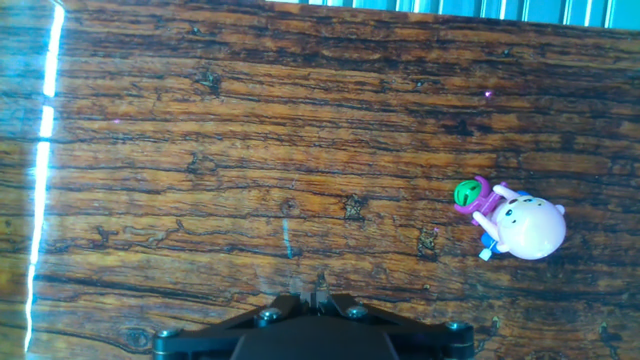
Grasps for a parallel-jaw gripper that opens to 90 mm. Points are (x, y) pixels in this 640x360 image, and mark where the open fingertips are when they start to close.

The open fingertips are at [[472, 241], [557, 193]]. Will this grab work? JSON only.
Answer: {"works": true}

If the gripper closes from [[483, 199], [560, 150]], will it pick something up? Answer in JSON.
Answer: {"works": false, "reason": "slips"}

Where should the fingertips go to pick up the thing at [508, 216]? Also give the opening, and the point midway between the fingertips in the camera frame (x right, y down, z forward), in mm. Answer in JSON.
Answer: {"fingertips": [[477, 235], [551, 190]], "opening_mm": 70, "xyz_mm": [155, 30, 368]}

